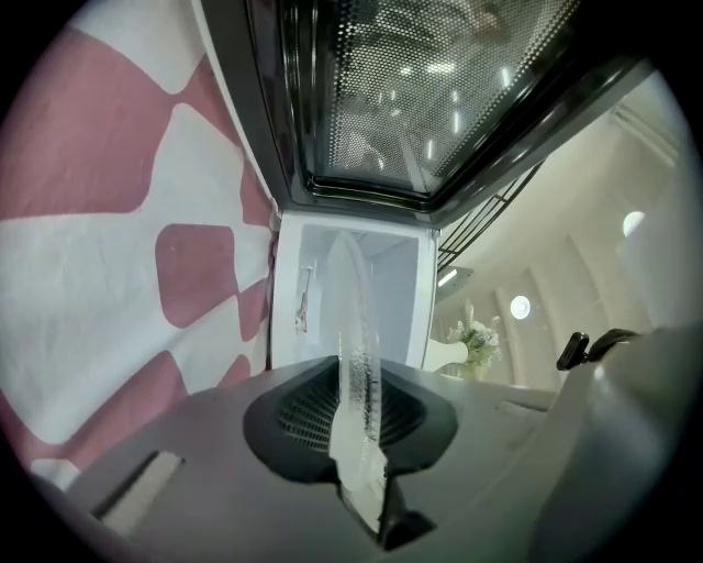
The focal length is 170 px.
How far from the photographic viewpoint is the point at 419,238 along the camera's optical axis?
0.783 feet

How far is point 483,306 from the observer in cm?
392.0

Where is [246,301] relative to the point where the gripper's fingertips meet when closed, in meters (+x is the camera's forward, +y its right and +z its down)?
(0.058, -0.121, -0.029)

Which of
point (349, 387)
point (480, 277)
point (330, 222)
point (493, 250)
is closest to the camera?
point (349, 387)

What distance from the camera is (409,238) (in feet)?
0.800

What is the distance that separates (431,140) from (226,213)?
0.582 feet

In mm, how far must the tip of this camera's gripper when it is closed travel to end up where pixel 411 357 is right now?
172

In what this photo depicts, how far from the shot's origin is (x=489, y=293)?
379.7cm

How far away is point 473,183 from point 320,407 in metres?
0.219

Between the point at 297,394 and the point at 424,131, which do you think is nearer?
the point at 297,394

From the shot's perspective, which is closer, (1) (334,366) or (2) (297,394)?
(2) (297,394)

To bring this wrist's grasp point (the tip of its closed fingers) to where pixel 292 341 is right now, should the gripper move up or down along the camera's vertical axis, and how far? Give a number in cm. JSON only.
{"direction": "down", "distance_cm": 3.7}

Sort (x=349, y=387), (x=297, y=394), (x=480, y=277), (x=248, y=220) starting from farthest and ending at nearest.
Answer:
(x=480, y=277)
(x=248, y=220)
(x=349, y=387)
(x=297, y=394)

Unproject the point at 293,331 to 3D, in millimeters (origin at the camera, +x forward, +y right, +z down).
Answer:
(228, -79, 75)

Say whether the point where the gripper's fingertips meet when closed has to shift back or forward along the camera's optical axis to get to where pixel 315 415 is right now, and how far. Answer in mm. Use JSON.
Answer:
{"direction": "back", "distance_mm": 30}

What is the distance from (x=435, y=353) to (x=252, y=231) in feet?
1.353

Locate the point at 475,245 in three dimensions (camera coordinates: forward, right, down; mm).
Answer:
(2846, 2553, -684)

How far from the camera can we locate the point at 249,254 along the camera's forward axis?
0.166m

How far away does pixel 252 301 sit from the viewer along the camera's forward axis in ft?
0.593

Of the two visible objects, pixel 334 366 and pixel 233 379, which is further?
pixel 233 379

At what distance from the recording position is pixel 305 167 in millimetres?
141

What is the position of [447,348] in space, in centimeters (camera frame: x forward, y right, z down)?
(35.7, 24.4, 16.9)

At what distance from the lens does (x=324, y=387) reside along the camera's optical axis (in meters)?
0.088

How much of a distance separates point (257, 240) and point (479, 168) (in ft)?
0.787

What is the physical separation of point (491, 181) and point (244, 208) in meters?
0.235

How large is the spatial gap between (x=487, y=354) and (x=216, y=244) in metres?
0.555

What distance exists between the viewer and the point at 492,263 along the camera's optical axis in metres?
3.151
